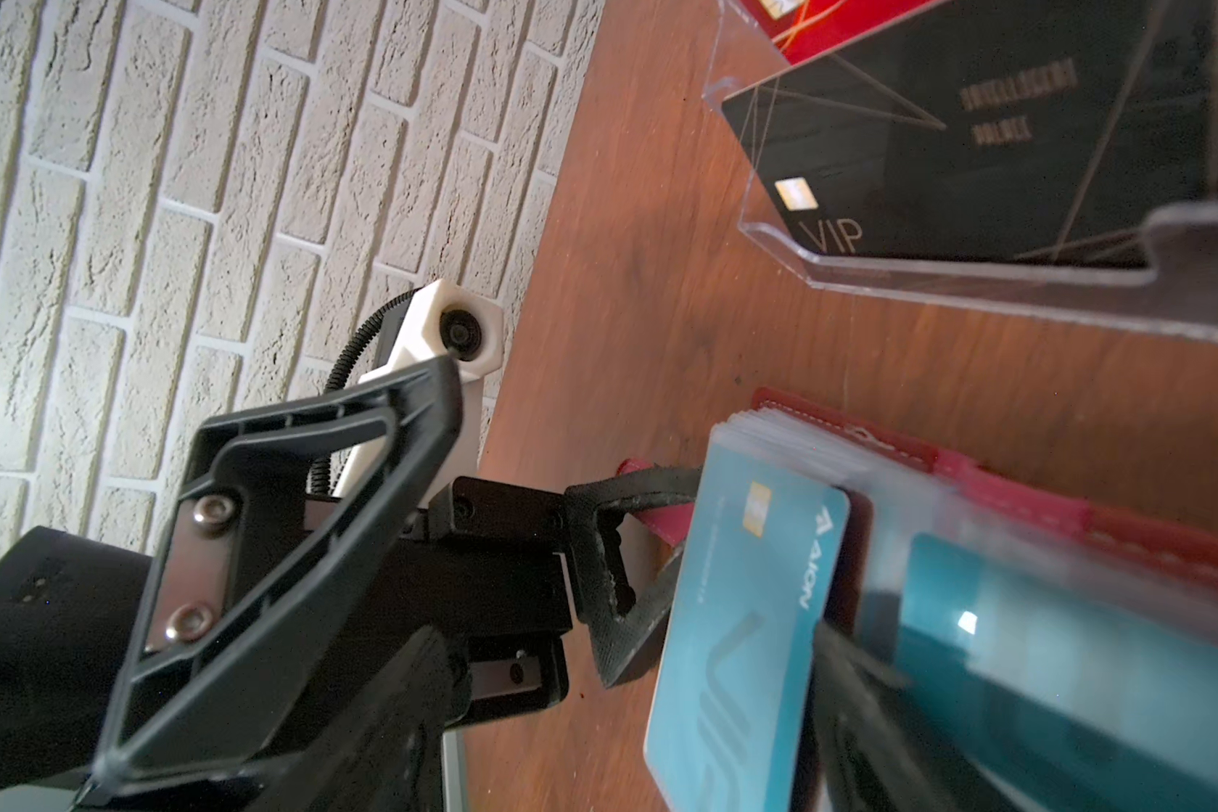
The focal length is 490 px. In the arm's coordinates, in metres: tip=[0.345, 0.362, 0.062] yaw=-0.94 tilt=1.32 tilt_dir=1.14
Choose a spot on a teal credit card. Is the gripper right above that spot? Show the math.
Teal credit card: pixel (749, 612)
Going straight down, the gripper lands at: (753, 656)
Error right in the picture ≈ 0.000 m
Error up in the picture ≈ 0.009 m
Picture right, in the arm's axes = (cos(yaw), sin(yaw)) = (cos(-0.94), sin(-0.94)) = (0.590, -0.808)
Picture up, in the arm's axes = (-sin(yaw), cos(yaw)) = (0.808, 0.590)
Move = error right × picture right + error up × picture up = 0.000 × (0.590, -0.808) + 0.009 × (0.808, 0.590) = (0.007, 0.005) m
Goal = tip + move = (0.345, 0.362) + (0.007, 0.005) = (0.352, 0.367) m
Length of the move = √(0.007² + 0.005²) = 0.009 m
Lined up (within 0.02 m)? 0.009 < 0.02, so yes
